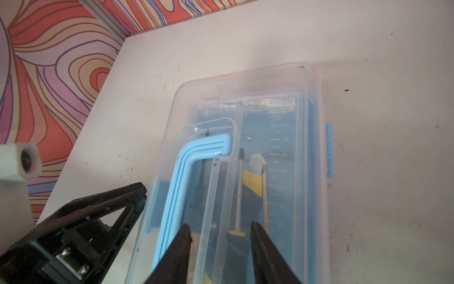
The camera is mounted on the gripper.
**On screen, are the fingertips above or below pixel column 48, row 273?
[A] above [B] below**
A

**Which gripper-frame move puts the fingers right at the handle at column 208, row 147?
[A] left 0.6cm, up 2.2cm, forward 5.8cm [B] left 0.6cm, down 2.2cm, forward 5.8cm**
A

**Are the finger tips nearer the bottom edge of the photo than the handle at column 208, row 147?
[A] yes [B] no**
A

